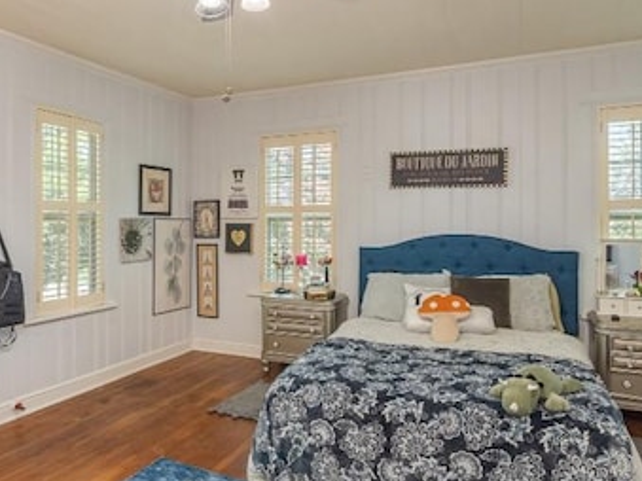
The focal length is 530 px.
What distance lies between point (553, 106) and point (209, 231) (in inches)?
134

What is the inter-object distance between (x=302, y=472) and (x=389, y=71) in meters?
3.51

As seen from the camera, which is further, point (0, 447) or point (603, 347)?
point (603, 347)

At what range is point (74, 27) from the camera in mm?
3415

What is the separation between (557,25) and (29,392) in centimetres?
460

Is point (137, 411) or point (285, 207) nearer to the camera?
point (137, 411)

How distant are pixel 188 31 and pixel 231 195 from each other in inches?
86.4

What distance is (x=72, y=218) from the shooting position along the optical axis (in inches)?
162

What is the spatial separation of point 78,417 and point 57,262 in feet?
3.93

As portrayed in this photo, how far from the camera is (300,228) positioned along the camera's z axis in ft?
17.3

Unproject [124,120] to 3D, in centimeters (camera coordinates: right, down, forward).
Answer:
(-182, -111, 463)

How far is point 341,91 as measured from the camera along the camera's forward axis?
5145mm

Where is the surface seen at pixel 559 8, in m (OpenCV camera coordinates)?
(1.48, -1.48, 3.52)

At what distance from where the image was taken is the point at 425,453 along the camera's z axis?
251 cm

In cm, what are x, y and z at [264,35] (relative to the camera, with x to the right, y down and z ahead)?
(-43, -149, 376)

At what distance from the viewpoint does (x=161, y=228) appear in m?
5.22

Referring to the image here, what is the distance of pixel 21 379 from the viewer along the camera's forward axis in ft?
12.1

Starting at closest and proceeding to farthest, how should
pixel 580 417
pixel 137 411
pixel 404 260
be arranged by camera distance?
pixel 580 417
pixel 137 411
pixel 404 260

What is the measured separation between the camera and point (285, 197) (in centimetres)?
535

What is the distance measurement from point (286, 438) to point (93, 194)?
2780 millimetres

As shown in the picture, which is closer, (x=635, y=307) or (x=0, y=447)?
(x=0, y=447)

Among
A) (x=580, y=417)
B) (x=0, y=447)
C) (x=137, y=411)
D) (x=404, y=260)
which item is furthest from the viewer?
(x=404, y=260)

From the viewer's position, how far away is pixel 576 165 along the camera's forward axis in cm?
449
